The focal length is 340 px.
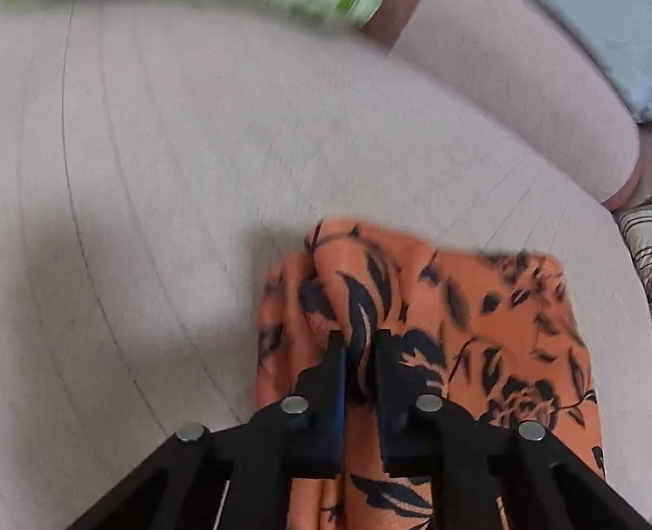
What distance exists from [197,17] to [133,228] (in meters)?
0.27

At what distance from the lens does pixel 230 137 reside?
0.702 feet

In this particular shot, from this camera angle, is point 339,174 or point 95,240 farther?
point 339,174

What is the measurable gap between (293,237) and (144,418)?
0.13 m

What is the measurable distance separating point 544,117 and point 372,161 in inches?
16.55

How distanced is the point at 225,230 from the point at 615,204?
81.8 centimetres

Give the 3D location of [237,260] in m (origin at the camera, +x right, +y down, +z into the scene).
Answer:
(-0.048, -0.002, 0.178)

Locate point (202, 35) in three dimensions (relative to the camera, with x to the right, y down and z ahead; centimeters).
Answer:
(-12.9, -22.4, 26.0)

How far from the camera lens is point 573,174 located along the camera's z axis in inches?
20.46

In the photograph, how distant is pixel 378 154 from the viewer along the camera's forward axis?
269mm

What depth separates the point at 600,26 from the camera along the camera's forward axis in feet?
1.07

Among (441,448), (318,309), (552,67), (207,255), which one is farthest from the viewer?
(552,67)

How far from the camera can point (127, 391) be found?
0.13 metres

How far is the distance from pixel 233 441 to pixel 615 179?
808 mm

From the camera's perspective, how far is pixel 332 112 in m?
0.27

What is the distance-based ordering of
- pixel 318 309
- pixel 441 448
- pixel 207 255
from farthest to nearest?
pixel 207 255, pixel 318 309, pixel 441 448

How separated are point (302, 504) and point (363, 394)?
1.79 inches

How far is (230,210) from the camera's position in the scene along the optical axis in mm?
190

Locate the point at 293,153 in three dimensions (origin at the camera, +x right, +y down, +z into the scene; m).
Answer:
(-0.024, -0.079, 0.230)

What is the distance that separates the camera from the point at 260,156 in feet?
0.71

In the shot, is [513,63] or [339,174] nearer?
[339,174]

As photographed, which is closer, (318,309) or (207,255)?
(318,309)

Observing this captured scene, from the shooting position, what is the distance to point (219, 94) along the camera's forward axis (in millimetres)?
228
